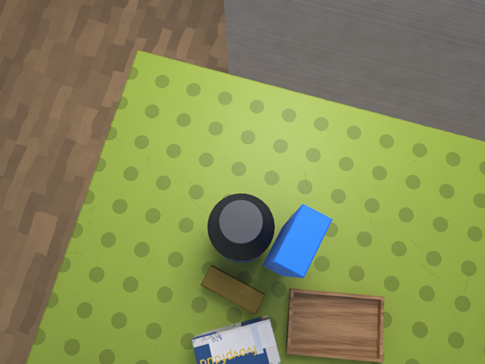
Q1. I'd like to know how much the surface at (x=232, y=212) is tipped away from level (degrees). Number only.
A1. 0

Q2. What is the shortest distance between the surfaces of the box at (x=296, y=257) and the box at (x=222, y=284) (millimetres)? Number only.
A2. 22

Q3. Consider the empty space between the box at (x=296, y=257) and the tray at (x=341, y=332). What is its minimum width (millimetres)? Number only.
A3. 13

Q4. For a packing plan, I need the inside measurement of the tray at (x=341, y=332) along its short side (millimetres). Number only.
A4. 50

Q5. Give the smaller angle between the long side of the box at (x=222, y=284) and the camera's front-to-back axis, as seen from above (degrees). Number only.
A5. 62

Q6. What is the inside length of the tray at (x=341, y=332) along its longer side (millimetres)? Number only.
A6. 78

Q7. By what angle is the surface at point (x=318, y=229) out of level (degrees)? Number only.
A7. 0

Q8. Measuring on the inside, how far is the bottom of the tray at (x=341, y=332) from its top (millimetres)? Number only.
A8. 9

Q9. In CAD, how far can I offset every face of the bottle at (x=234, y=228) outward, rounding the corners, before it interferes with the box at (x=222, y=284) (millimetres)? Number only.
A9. 11

